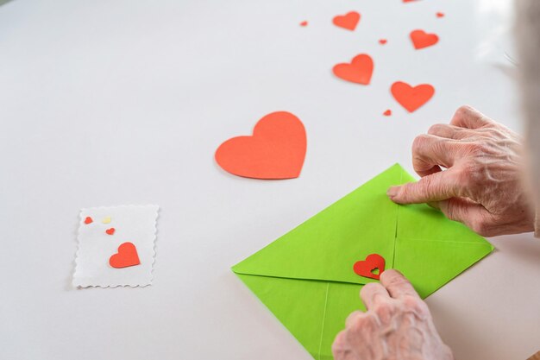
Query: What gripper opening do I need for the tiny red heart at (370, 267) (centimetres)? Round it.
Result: 2
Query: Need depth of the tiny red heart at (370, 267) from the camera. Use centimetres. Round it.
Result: 60
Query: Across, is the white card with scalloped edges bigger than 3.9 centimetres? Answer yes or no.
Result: Yes
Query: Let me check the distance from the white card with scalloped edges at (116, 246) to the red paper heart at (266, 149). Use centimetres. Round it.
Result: 14
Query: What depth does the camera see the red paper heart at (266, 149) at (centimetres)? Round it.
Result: 67
